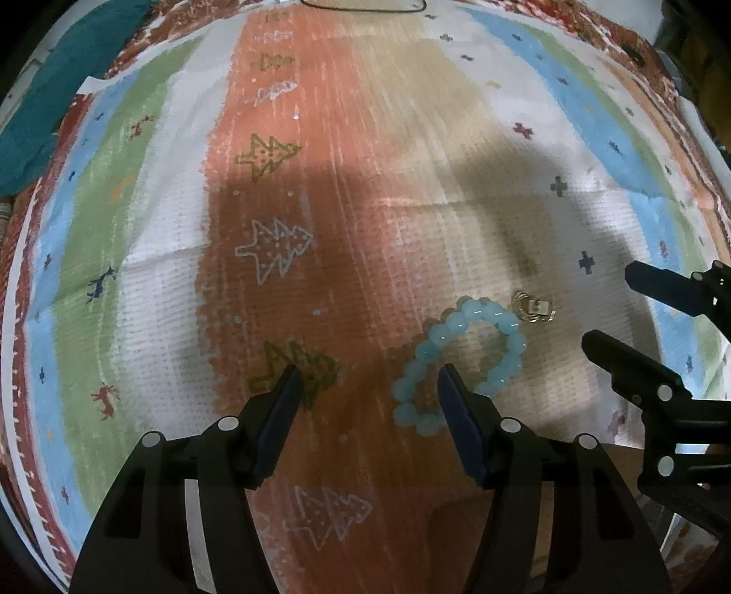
Depth comparison between the spot at pixel <209, 269> and the spot at pixel <244, 467>: which is farther? Tell me briefly.
Farther: the spot at pixel <209, 269>
Which is further off, the spot at pixel <361, 129> or the spot at pixel <527, 357>? Tell me briefly.
The spot at pixel <361, 129>, it's more distant.
Depth of the spot at pixel <345, 265> from the viewer? (Unit: millimeters) Tell me briefly.
Somewhere near 137 millimeters.
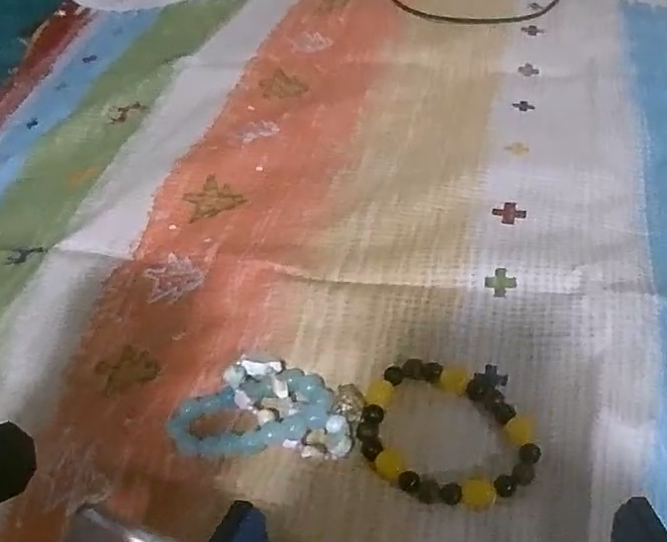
Depth comparison between the spot at pixel <36, 166> and the spot at pixel <235, 18>: which is farther? Tell me briefly.
Farther: the spot at pixel <235, 18>
Which is further off, the spot at pixel <279, 40> or the spot at pixel <461, 538>? Tell me briefly.
The spot at pixel <279, 40>, it's more distant.
Depth of the spot at pixel <395, 259> from the viewer? (Unit: millimeters) Tell me briefly.
Somewhere near 338 millimeters.
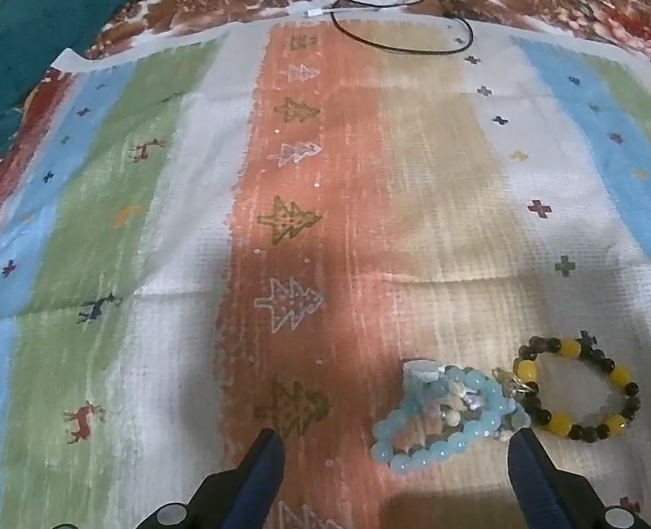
Depth comparison between the spot at pixel <364, 136> and the spot at pixel <456, 316>: which is farther? Tell me briefly.
Farther: the spot at pixel <364, 136>
Which is further off, the spot at pixel <167, 440> or the spot at pixel <417, 134>? Tell me briefly.
The spot at pixel <417, 134>, it's more distant.
Depth of the spot at pixel <621, 184> from the viewer? (Unit: millimeters) Tell me briefly.
Somewhere near 302 millimeters.
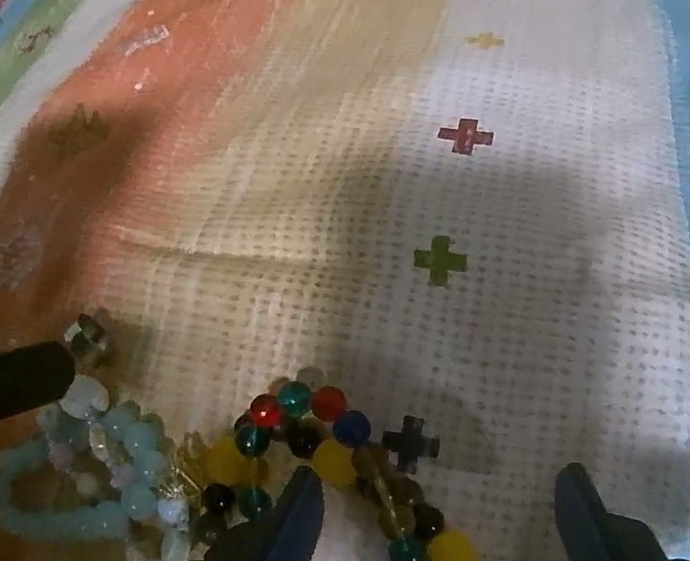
Depth comparison between the spot at pixel <62, 294> and the spot at pixel <487, 366>: which is farther? Tell me briefly.
Farther: the spot at pixel <62, 294>
Which is further off, the spot at pixel <292, 126> or the spot at pixel <206, 427>? Tell me briefly.
The spot at pixel <292, 126>, it's more distant.
Depth of the spot at pixel <425, 463> from the viewer? (Unit: millimeters) Tell me briefly.
Somewhere near 130 millimeters.
